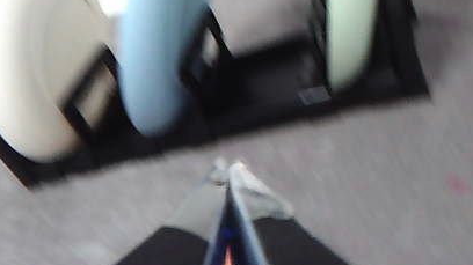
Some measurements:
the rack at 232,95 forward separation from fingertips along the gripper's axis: 34.3 centimetres
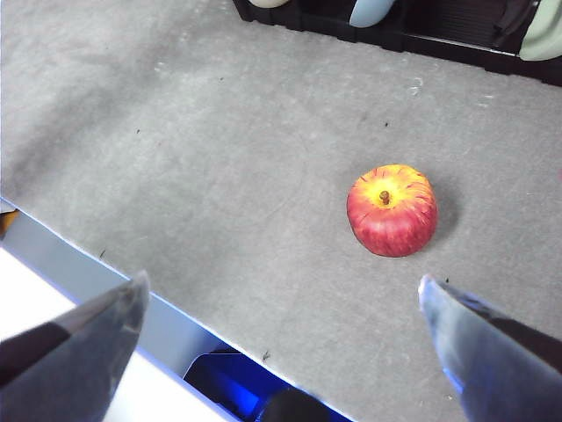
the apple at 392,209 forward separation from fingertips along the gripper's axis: 16.2 centimetres
